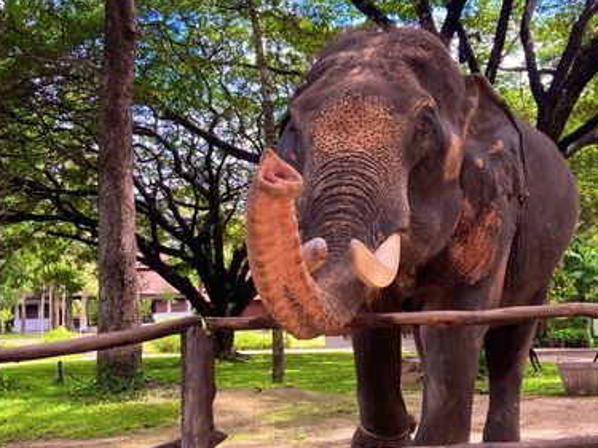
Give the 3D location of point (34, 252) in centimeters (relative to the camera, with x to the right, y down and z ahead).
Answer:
(-751, 82, 2494)

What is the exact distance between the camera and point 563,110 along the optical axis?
13769 mm

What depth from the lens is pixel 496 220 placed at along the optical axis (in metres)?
4.91

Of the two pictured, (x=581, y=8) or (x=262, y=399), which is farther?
(x=581, y=8)

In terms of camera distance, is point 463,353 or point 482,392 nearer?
point 463,353

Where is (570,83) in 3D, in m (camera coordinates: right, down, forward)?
(4.36, -2.26, 13.63)

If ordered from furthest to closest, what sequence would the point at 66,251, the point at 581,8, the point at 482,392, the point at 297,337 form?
the point at 66,251
the point at 581,8
the point at 482,392
the point at 297,337

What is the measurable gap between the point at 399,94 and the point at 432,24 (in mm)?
9008

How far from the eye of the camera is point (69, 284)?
27.6 metres

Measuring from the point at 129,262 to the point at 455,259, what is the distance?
7511 mm

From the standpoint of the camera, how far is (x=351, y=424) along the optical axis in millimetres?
9040

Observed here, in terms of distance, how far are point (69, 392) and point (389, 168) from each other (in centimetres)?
957

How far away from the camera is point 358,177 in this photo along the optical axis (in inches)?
154

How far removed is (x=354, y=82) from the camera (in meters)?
4.36

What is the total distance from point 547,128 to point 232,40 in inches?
299

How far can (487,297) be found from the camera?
16.4ft

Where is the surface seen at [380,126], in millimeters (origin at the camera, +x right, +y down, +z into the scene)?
(396, -472, 4163)

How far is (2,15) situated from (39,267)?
540 inches

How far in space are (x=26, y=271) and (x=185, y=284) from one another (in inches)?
519

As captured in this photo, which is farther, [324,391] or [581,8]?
[581,8]

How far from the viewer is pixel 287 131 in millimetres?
4652

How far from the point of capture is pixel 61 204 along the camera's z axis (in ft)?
69.2

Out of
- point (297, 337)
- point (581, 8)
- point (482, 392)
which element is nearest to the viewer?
point (297, 337)
